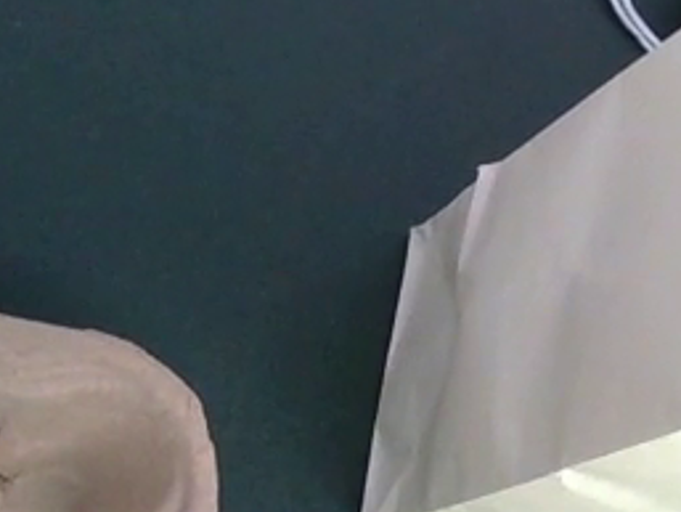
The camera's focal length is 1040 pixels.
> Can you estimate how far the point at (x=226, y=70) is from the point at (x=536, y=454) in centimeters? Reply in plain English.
About 18.8 cm.
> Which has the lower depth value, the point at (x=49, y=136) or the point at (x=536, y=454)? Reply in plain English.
The point at (x=536, y=454) is closer to the camera.
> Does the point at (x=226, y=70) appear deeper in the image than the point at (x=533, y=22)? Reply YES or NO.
NO
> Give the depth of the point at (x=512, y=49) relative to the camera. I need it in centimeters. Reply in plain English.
Approximately 43.4 cm.
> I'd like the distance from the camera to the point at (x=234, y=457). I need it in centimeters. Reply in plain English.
That's 31.9 cm.
